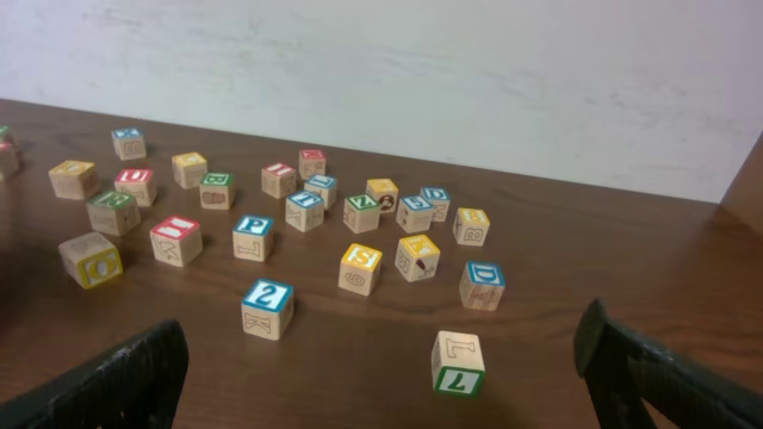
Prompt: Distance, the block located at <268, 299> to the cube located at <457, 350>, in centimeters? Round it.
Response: Approx. 14 centimeters.

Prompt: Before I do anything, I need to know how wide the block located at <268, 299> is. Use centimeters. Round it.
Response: Approx. 4 centimeters.

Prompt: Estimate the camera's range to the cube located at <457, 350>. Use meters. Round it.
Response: Approx. 0.27 meters.

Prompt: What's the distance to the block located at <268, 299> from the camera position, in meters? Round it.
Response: Approx. 0.28 meters.

